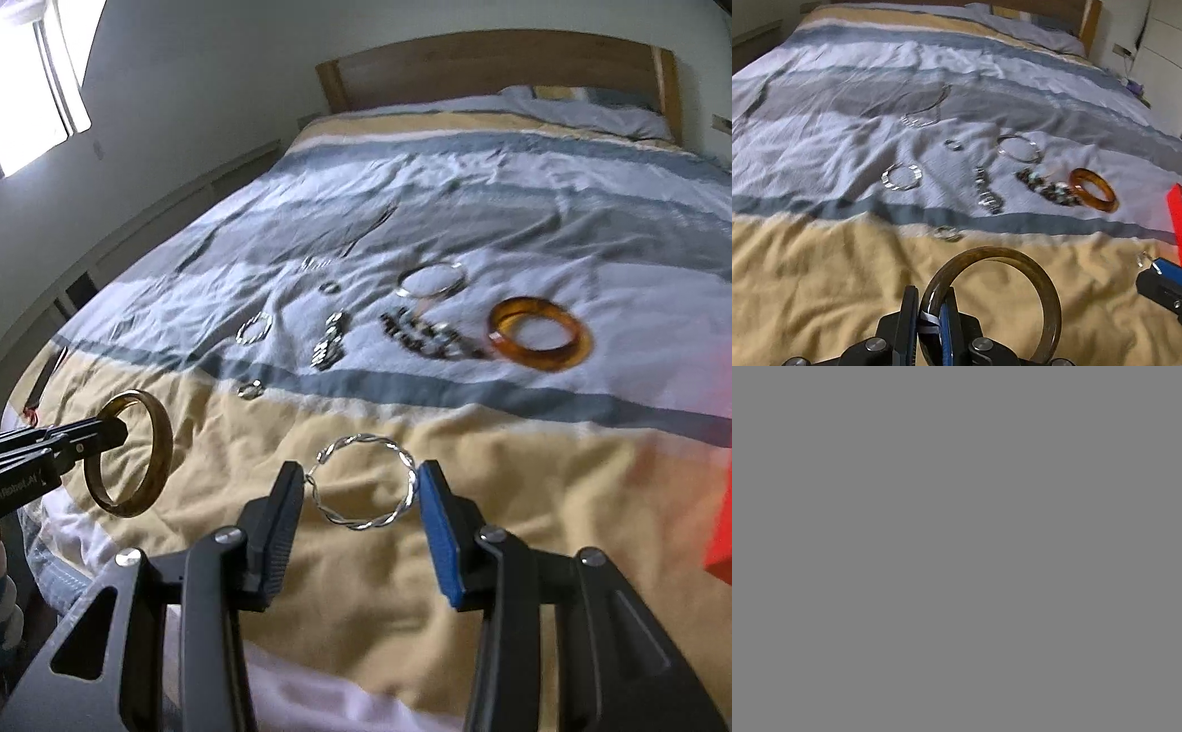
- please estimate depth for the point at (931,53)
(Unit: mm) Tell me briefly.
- The scene depth at the point at (931,53) is 699 millimeters.
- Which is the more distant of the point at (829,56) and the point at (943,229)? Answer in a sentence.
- Between the point at (943,229) and the point at (829,56), the one that lies farther from the camera is the point at (829,56).
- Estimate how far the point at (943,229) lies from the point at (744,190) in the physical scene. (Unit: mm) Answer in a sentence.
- Measured point to point, the point at (744,190) and the point at (943,229) are 232 millimeters apart.
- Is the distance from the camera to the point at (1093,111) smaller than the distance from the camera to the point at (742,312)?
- no
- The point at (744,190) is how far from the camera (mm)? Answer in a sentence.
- The distance from the camera to the point at (744,190) is 222 millimeters.
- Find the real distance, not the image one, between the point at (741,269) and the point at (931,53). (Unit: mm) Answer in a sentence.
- The distance from the point at (741,269) to the point at (931,53) is 717 millimeters.
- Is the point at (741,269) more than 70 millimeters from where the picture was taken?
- yes
